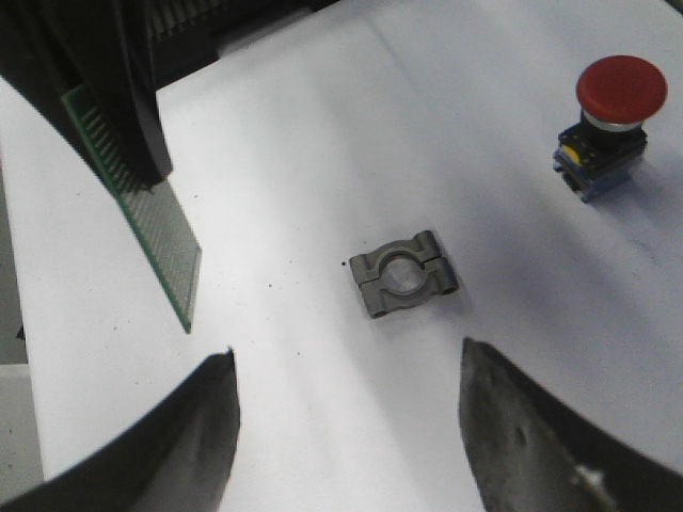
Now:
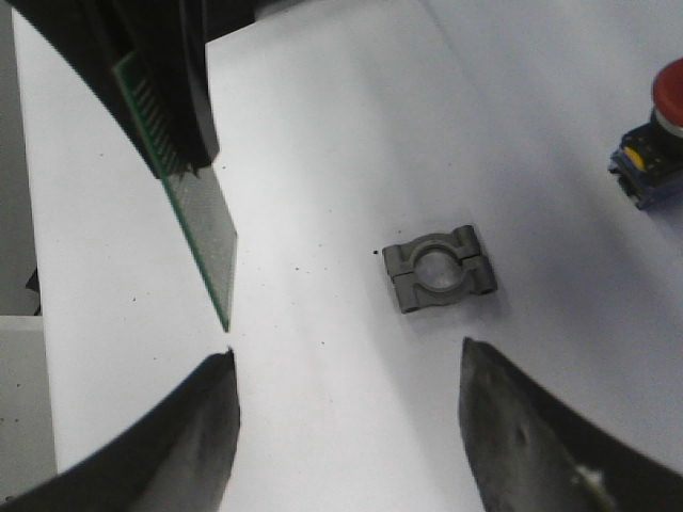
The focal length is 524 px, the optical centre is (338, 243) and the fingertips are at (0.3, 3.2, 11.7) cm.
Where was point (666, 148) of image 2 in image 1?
[598, 143]
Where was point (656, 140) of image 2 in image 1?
[589, 136]
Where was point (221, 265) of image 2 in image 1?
[182, 275]
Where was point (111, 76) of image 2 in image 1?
[61, 105]
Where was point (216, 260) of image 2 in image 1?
[176, 271]
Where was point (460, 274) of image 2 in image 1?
[423, 276]
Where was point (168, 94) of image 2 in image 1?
[118, 120]
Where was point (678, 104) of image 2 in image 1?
[601, 101]
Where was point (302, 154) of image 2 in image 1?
[268, 177]
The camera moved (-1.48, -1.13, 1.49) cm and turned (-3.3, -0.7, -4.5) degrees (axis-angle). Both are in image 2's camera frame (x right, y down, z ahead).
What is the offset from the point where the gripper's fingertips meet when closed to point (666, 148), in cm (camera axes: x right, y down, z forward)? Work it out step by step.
Match in image 1: (598, 143)
Lens distortion: small
Corrected for the turn = (598, 143) rotated by (3.3, 0.7, 4.5) degrees = (618, 132)
Disparity in x = 618 - 666 = -48 px
Pixels from centre = 618 - 338 = 280 px
Depth = (focal length · move right - pixels from centre · move ahead) / disparity = (524 · (-1.48) - 280 · 1.49) / (-48) = (-775.52 - 417.2) / (-48) = -1192.72 / (-48) = 24.8 cm
Right of the camera ≈ 15.3 cm
Down from the camera ≈ -4.4 cm
Offset = (right, down, depth) - fingertips = (15.3, -4.4, 24.8) - (0.3, 3.2, 11.7) = (15.0, -7.6, 13.1) cm
Is that point where the fingertips would close? no
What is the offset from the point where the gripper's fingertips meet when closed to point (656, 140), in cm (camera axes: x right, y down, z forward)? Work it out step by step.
Match in image 1: (589, 136)
Lens distortion: small
Corrected for the turn = (589, 136) rotated by (3.3, 0.7, 4.5) degrees = (609, 124)
Disparity in x = 609 - 656 = -47 px
Pixels from centre = 609 - 338 = 271 px
Depth = (focal length · move right - pixels from centre · move ahead) / disparity = (524 · (-1.48) - 271 · 1.49) / (-47) = (-775.52 - 403.79) / (-47) = -1179.31 / (-47) = 25.1 cm
Right of the camera = (x - centre x) · depth / focal length = (656 - 338) · 25.1 / 524 = 15.2 cm
Down from the camera = (y - centre y) · depth / focal length = (140 - 243) · 25.1 / 524 = -4.9 cm
Offset = (right, down, depth) - fingertips = (15.2, -4.9, 25.1) - (0.3, 3.2, 11.7) = (14.9, -8.1, 13.4) cm
Is that point where the fingertips would close? no
